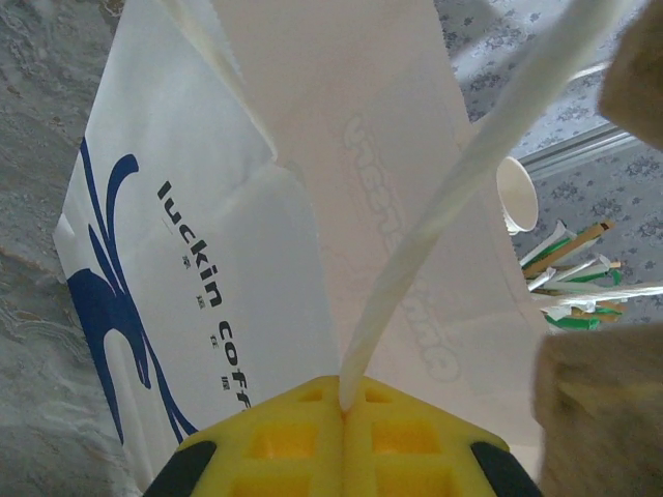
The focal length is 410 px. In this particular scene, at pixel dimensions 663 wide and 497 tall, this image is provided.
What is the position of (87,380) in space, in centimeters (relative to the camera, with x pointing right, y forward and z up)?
(-19.3, 31.2, -10.2)

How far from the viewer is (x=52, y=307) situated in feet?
1.012

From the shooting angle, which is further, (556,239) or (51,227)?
(556,239)

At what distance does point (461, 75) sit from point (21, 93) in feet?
1.917

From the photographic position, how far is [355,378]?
8.4 centimetres

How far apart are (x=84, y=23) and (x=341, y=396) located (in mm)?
444

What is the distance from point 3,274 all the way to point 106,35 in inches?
9.45

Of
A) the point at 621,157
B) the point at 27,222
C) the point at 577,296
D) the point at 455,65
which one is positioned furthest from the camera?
the point at 621,157

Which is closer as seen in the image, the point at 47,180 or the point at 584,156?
the point at 47,180

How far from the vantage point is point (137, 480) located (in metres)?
0.312

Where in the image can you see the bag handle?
(423, 234)

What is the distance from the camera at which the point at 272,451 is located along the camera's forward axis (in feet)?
0.234

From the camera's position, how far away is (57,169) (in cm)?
33.1

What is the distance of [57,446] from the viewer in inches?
11.49

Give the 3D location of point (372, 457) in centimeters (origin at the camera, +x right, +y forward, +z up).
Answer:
(0.5, 5.9, -3.0)

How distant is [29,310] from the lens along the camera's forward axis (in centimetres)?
29.9

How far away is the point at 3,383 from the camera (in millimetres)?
281

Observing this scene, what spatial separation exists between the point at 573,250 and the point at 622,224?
0.897 feet
